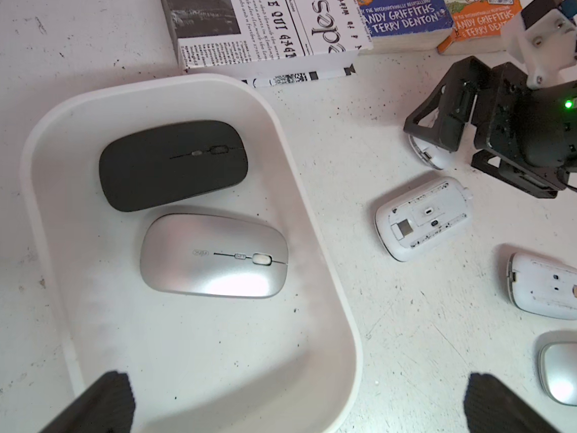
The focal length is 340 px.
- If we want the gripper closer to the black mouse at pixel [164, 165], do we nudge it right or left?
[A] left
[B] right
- A
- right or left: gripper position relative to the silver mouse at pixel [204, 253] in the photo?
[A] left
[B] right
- B
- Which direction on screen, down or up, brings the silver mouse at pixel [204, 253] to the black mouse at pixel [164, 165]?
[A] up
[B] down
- A
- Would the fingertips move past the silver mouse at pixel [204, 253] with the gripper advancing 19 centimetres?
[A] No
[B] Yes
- B
